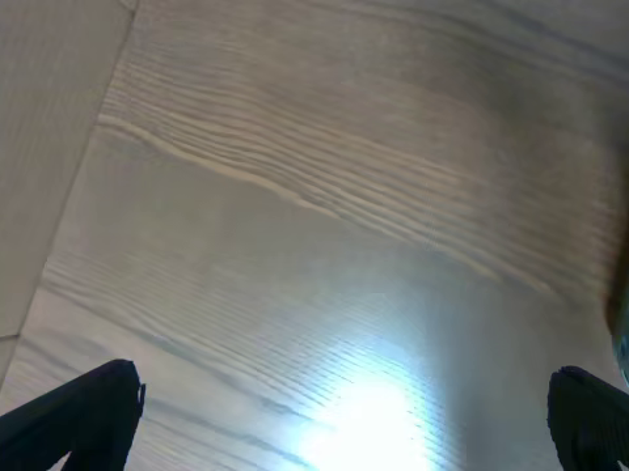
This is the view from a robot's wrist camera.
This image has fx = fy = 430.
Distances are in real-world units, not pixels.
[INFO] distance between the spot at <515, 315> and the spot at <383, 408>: 15.0 centimetres
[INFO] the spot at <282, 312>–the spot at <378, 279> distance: 10.0 centimetres
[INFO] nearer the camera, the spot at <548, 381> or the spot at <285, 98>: The spot at <548, 381>
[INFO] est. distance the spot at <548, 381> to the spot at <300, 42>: 40.1 centimetres
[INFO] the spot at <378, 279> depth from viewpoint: 40.3 centimetres
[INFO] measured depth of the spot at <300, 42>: 43.4 centimetres
